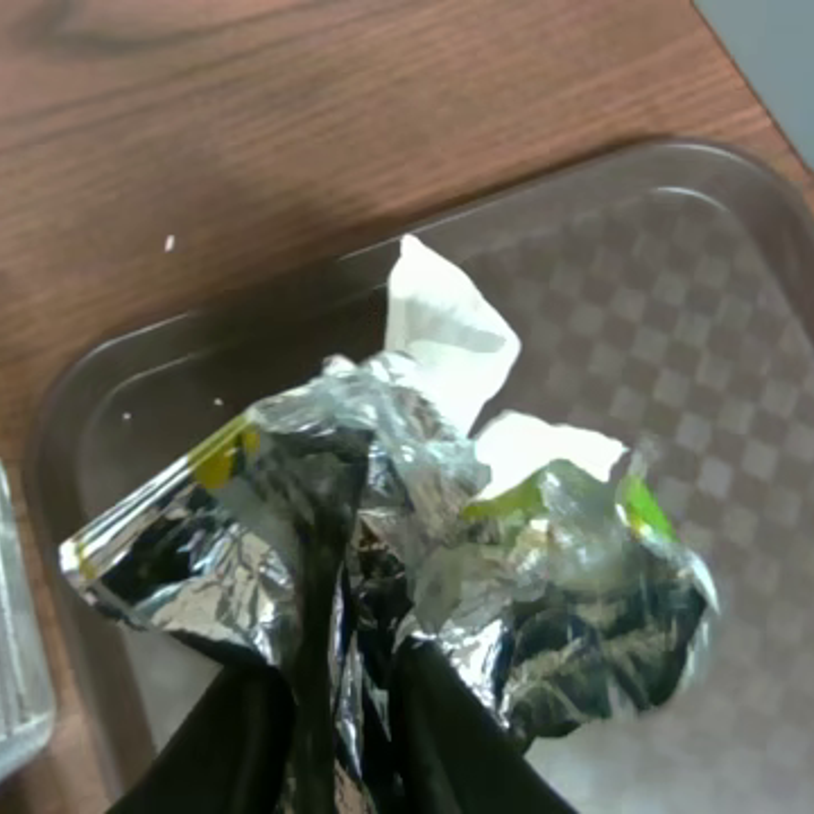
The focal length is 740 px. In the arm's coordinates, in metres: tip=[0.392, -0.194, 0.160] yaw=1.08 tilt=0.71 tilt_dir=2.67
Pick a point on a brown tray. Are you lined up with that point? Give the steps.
Brown tray: at (652, 263)
Going straight down, the gripper lands at: (338, 623)
Offset right in the image ≈ 0.118 m
Offset up in the image ≈ 0.133 m
Image right, in the arm's axes = (cos(yaw), sin(yaw)) = (cos(1.08), sin(1.08)) = (0.471, 0.882)
Image up, in the arm's axes = (-sin(yaw), cos(yaw)) = (-0.882, 0.471)
Move = offset right × image right + offset up × image up = 0.118 × (0.471, 0.882) + 0.133 × (-0.882, 0.471) = (-0.062, 0.167) m
New position = tip + move = (0.392, -0.194) + (-0.062, 0.167) = (0.330, -0.027) m
Length of the move = √((-0.062)² + 0.167²) = 0.178 m
Lined up (within 0.02 m)? 0.178 ≥ 0.02, so no
